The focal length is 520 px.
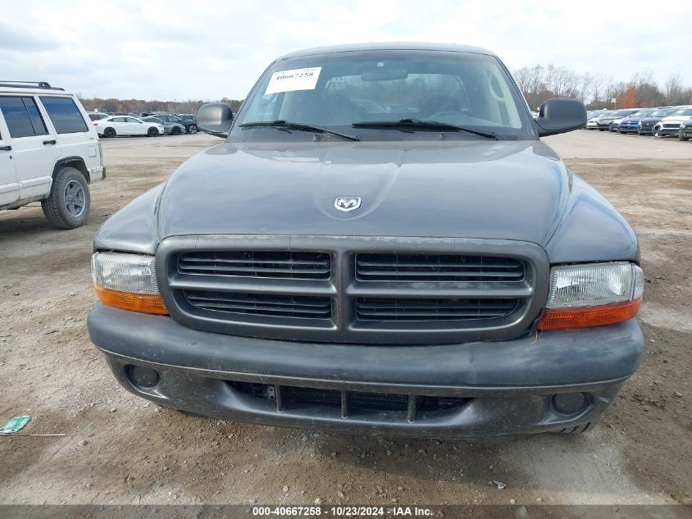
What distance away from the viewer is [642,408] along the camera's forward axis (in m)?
2.75

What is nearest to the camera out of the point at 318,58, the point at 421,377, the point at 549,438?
the point at 421,377

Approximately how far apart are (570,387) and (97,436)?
87.1 inches

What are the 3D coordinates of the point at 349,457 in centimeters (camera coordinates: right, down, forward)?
(2, 92, 241)

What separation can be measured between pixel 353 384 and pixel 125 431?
1.48m

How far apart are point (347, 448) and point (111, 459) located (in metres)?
1.10

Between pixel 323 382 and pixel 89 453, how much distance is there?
4.62ft

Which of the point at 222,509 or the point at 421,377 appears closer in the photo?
the point at 421,377

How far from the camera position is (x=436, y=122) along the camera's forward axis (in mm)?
2851

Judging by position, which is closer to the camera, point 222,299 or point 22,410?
point 222,299

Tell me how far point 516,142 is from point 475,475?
1699 millimetres

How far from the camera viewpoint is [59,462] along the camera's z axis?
2.42m

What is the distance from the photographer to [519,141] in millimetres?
2827

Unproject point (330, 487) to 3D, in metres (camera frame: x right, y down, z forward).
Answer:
(-0.06, 0.98, 2.22)

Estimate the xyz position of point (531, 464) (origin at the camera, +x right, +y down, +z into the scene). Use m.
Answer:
(0.84, 0.93, 2.35)

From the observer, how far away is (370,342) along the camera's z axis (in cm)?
186

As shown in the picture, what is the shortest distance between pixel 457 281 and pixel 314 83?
6.35 ft

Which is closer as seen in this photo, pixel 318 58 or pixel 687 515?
pixel 687 515

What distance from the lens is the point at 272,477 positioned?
90.4 inches

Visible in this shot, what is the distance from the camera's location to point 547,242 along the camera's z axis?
1.79 metres

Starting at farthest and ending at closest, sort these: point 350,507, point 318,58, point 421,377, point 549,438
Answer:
point 318,58 > point 549,438 > point 350,507 > point 421,377

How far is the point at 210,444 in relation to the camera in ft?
8.25

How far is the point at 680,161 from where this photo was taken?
51.0 feet
